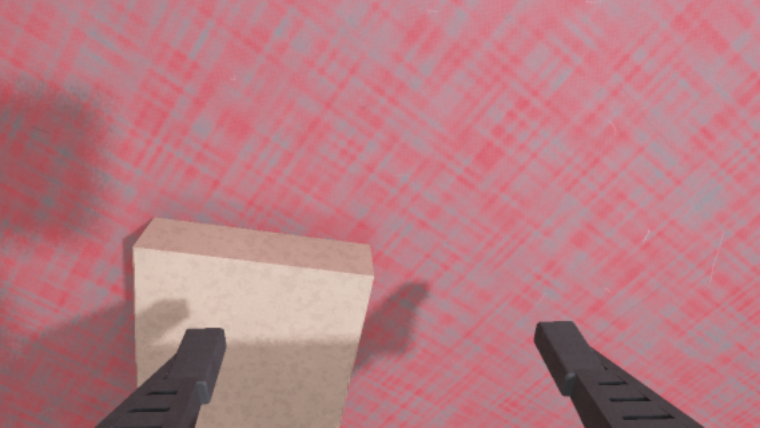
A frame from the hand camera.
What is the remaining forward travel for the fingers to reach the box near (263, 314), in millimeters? approx. 35 millimeters
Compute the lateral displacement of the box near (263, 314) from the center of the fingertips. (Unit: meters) left by 0.039 meters
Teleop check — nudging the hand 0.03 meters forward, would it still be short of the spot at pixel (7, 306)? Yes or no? yes
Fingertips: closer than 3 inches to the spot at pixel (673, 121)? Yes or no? no
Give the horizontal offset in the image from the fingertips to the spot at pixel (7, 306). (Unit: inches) left by 5.9 inches
